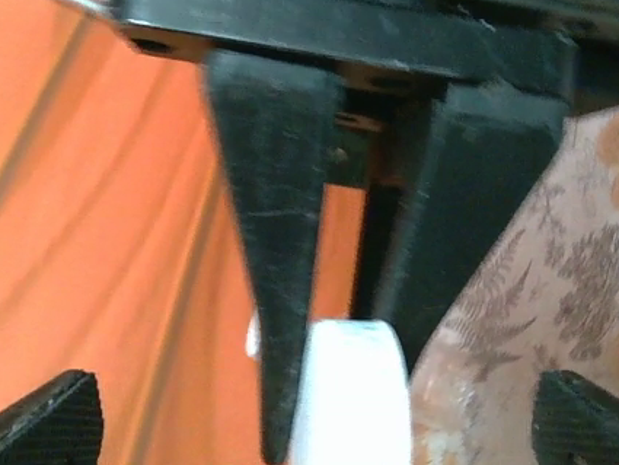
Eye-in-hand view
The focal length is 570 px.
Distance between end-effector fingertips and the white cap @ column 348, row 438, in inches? 0.7 in.
